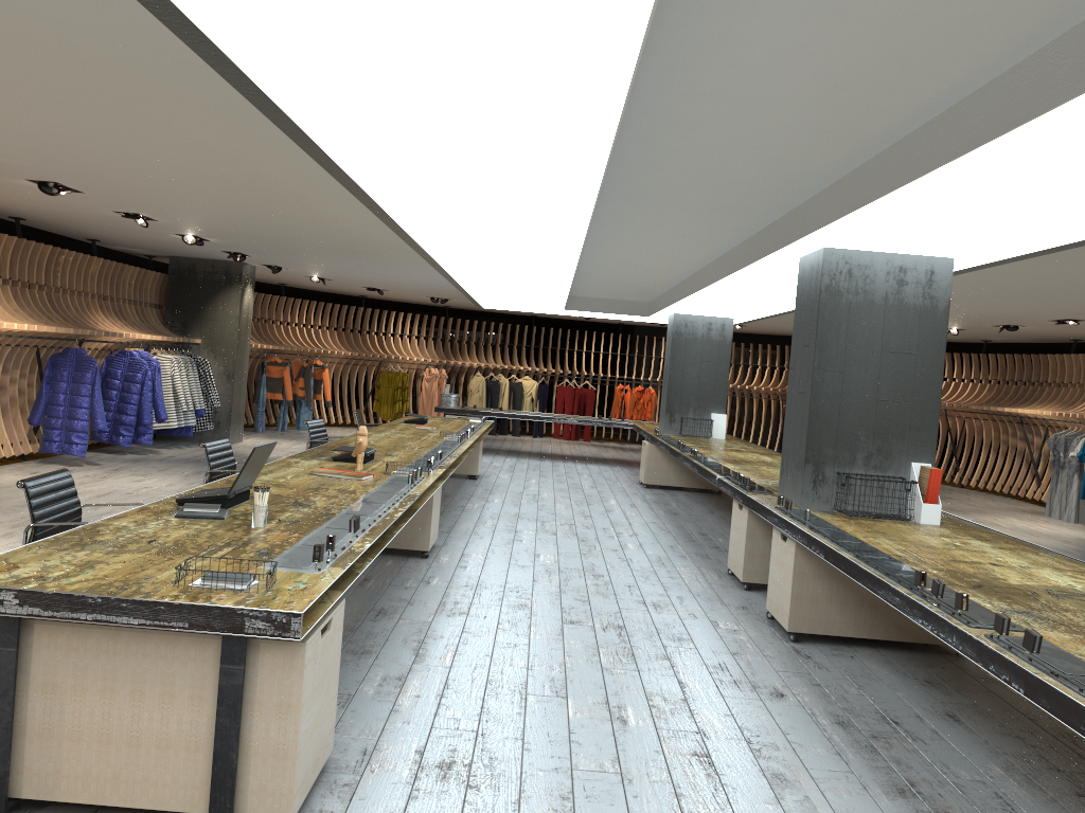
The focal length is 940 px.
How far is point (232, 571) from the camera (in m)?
3.064
